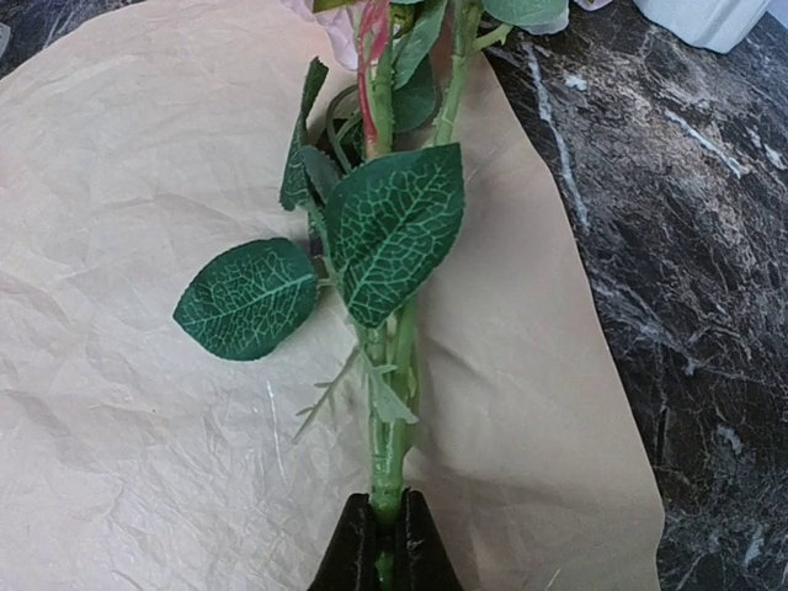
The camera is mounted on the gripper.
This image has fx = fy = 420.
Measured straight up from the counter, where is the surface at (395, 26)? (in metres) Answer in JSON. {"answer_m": 0.030}
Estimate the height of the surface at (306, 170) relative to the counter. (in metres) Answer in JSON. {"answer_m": 0.022}
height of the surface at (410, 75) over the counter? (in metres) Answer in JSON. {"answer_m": 0.026}
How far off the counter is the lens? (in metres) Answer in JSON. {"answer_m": 0.108}
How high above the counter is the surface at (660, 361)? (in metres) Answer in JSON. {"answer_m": 0.000}
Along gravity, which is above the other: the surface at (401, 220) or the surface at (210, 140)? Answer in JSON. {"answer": "surface at (401, 220)"}
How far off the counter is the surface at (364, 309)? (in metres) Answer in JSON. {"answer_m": 0.023}
